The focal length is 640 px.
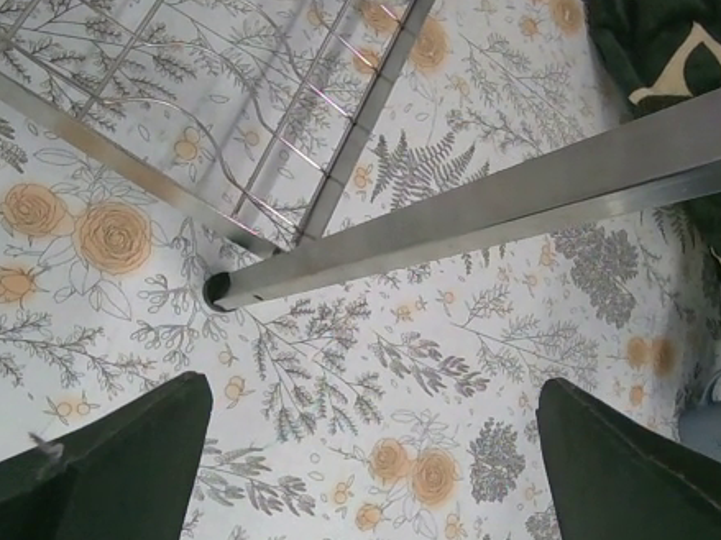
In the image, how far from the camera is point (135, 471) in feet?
0.353

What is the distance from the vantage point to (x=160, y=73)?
0.369 m

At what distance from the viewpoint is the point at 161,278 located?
0.357 meters

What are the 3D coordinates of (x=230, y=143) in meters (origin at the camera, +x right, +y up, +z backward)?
(-0.077, 0.075, -0.387)

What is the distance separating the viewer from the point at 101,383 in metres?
0.334

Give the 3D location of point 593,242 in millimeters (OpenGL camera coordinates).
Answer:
(204, 24, -553)

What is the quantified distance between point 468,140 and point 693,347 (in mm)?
333

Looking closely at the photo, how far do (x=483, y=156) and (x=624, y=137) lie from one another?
1.187 ft

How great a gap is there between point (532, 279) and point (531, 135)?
11.9 centimetres

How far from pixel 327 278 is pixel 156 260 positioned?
0.464 feet

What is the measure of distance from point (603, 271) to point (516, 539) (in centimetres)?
24.1

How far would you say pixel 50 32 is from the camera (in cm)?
34.1

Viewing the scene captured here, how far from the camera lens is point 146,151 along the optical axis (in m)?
0.360

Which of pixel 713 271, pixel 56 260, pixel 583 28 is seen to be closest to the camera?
pixel 56 260

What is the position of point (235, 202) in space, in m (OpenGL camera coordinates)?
(-0.074, 0.039, -0.385)

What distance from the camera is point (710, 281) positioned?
64.6 centimetres

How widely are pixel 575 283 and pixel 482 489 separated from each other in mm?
192

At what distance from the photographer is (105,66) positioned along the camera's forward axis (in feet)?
1.162

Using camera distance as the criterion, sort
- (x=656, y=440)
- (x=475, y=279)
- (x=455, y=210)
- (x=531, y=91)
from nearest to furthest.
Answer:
(x=656, y=440) < (x=455, y=210) < (x=475, y=279) < (x=531, y=91)

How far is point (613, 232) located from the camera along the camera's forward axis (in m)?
0.568

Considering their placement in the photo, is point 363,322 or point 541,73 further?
point 541,73

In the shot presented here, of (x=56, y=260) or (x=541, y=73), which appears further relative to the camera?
(x=541, y=73)

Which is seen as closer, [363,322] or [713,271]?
[363,322]
